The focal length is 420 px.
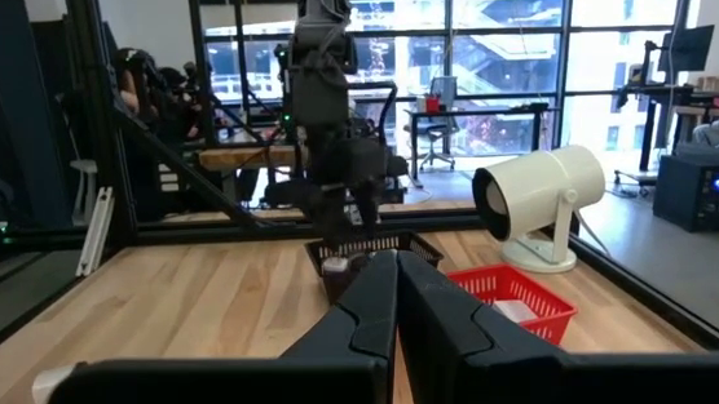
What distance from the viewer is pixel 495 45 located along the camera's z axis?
411.7cm

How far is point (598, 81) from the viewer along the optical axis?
13.783 ft

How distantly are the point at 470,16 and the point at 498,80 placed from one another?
2.242 ft

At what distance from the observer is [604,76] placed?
4186 millimetres

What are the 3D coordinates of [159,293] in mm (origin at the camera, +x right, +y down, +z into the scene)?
(-265, 122, 558)

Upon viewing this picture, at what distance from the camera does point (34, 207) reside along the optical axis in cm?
278.4

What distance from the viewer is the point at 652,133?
11.669 feet

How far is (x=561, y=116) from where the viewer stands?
428.2 centimetres

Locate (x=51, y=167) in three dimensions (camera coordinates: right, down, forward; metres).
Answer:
(-2.187, -0.247, 2.971)

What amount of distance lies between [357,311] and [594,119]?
16.187 feet

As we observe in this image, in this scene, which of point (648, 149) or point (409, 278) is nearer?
point (409, 278)

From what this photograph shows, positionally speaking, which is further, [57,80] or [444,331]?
[57,80]

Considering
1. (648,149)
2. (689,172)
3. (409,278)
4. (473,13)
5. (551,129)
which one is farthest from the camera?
(551,129)

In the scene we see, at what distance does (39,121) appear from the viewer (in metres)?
2.913

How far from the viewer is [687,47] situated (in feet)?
10.375

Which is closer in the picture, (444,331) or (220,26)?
(444,331)

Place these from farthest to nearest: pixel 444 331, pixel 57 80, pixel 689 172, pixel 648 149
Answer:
pixel 648 149, pixel 57 80, pixel 689 172, pixel 444 331

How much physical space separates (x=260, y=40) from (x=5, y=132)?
1.982 metres

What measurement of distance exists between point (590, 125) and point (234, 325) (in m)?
4.679

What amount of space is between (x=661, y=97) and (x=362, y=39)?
2593 mm

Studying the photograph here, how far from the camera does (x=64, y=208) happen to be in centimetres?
304.8

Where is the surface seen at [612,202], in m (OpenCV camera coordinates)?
(2.095, 0.000, 3.450)

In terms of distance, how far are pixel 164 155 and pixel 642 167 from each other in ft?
13.339
